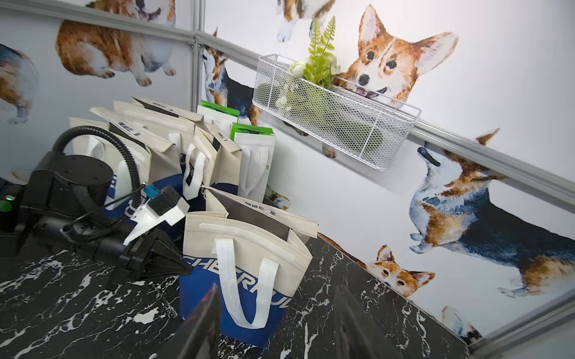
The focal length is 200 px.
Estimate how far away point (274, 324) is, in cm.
34.7
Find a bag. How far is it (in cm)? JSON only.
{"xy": [246, 253], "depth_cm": 28.5}
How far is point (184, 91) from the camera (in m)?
0.81
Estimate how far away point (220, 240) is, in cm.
28.4
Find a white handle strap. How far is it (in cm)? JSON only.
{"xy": [190, 188], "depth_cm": 45.3}
